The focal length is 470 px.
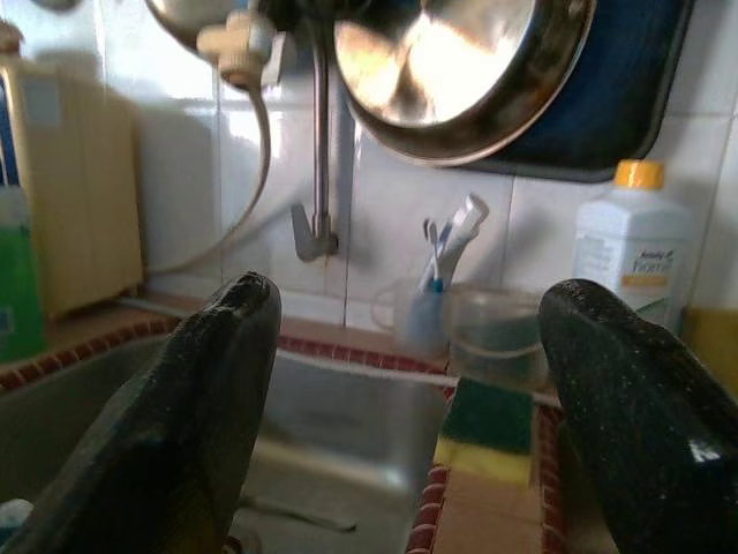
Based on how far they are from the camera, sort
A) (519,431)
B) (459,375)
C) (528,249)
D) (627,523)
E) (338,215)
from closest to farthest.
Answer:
(627,523)
(519,431)
(459,375)
(528,249)
(338,215)

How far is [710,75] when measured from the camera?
0.440 metres

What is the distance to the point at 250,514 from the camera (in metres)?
0.498

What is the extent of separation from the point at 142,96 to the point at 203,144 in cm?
11.8

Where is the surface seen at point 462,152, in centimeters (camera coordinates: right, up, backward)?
(9.6, 12.0, -47.6)

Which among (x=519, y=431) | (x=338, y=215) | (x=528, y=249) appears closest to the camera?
(x=519, y=431)

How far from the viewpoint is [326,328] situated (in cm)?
60.4

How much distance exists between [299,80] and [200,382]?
22.37 inches

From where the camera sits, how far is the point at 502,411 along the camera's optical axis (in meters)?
0.375

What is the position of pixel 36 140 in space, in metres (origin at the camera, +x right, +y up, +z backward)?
(-0.358, 0.139, -0.497)

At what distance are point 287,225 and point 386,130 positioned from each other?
0.193 meters

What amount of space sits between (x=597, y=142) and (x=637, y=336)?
43.2 cm

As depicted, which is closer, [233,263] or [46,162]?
[46,162]

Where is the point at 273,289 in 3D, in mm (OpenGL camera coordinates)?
(-20, -4, -99)

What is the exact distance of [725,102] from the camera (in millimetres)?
440

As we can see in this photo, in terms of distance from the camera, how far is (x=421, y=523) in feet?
0.963

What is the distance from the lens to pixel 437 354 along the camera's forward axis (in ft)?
1.717

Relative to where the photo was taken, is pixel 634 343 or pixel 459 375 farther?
pixel 459 375

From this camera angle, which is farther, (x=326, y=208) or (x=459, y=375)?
(x=326, y=208)

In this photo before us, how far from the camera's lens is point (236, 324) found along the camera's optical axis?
76 millimetres

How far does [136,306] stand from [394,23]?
0.484 m

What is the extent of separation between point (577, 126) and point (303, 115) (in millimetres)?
315

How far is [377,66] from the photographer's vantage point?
0.479 metres
